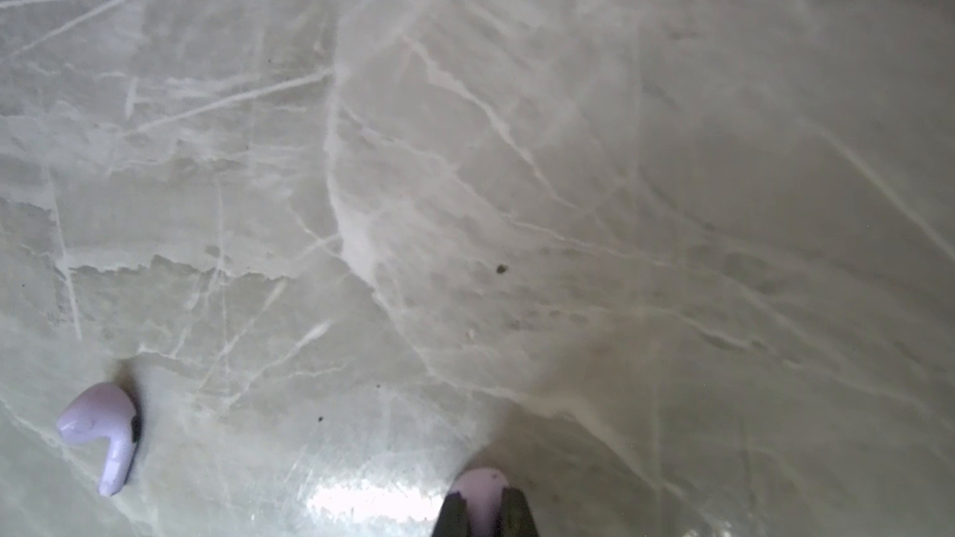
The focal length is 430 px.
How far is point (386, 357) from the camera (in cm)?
11.3
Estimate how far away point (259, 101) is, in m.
0.117
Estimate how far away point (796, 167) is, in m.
0.091
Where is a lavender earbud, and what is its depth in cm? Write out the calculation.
Location: (100, 413)
Edge pixels: (80, 395), (130, 467)
Apparent span = √((130 - 80)² + (467 - 395)²) = 88 px
True span ≈ 2.6 cm
Depth = focal length × true span / apparent span = 430 × 2.6 / 88 = 12.7 cm
